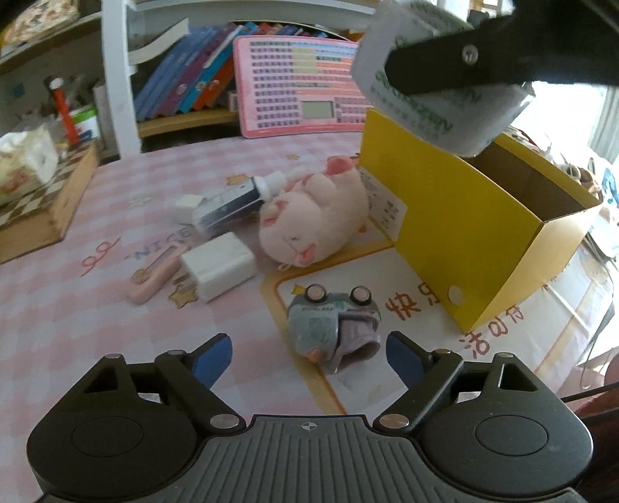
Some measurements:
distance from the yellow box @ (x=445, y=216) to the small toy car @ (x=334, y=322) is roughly 128 mm
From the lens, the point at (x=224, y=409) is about 64 mm away.
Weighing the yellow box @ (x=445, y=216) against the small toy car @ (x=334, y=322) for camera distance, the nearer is the small toy car.
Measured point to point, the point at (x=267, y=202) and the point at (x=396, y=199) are 126 mm apart.
